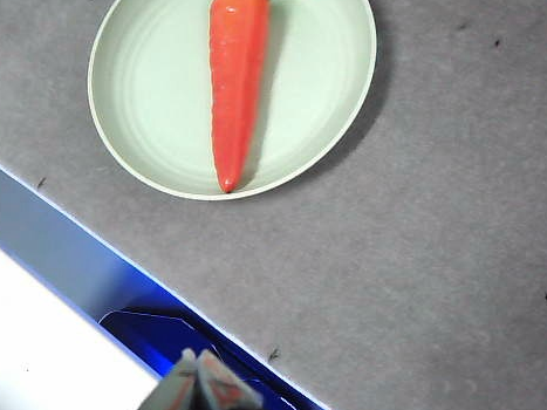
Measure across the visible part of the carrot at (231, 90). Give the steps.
Physical span ≈ 3.2 cm
Edge pixels: (211, 90), (259, 90)
Apparent span = 259 − 211 = 48 px
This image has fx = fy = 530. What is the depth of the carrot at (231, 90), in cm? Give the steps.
Depth = focal length × physical span / apparent span = 530 × 3.2 / 48 = 35.3 cm
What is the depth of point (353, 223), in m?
0.343
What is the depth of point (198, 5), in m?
0.400
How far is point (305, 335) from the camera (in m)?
0.336
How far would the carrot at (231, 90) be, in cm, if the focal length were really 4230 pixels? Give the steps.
Depth = focal length × physical span / apparent span = 4230 × 3.2 / 48 = 282.0 cm
